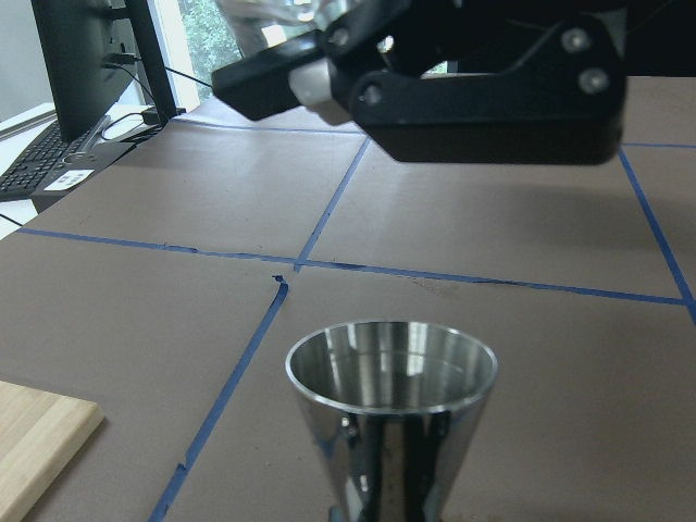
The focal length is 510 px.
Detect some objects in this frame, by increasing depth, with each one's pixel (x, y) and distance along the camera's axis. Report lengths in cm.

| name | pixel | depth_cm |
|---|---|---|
| light wooden board | [40, 431] | 38.1 |
| black computer monitor | [87, 45] | 86.9 |
| black keyboard | [47, 152] | 112.7 |

